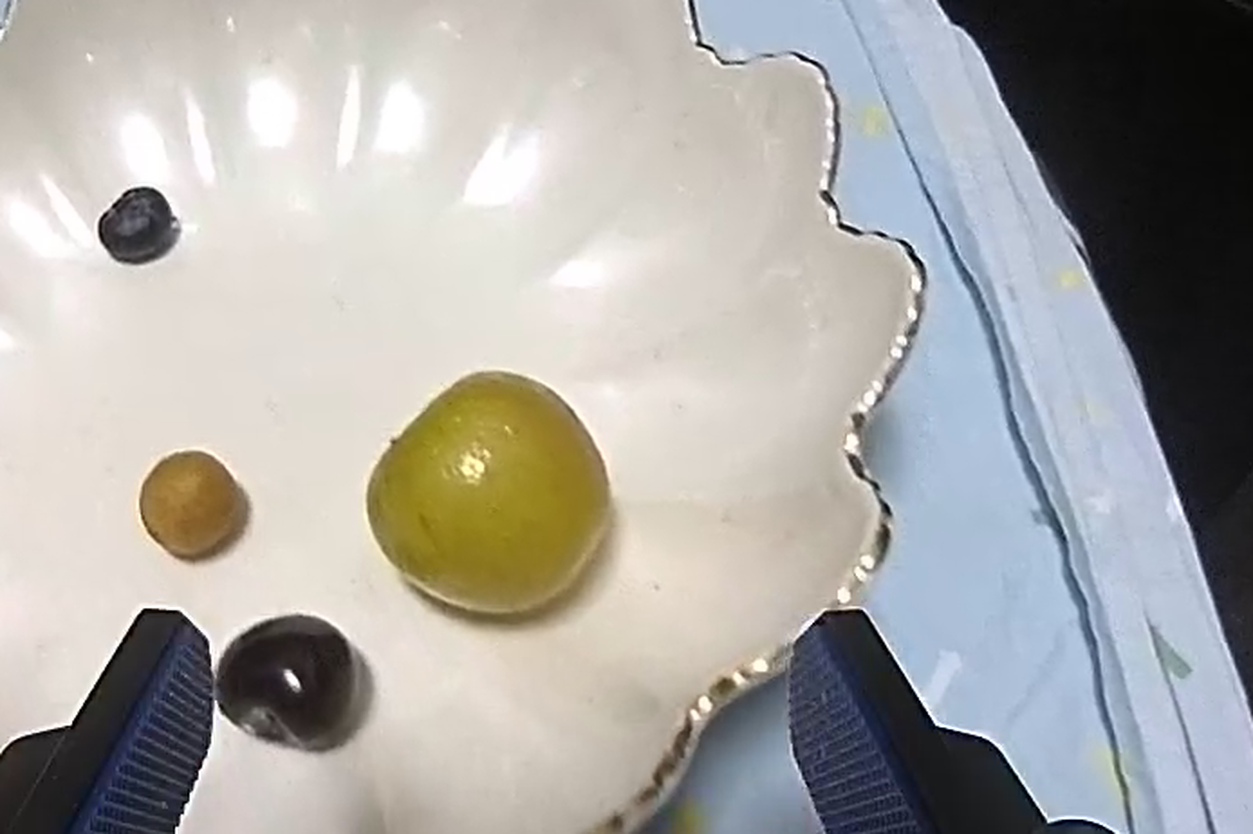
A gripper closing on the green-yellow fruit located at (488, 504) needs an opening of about two inches.
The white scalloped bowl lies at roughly twelve inches from the camera.
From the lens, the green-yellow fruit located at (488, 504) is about eight inches away.
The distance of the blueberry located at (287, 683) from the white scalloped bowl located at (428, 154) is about six inches.
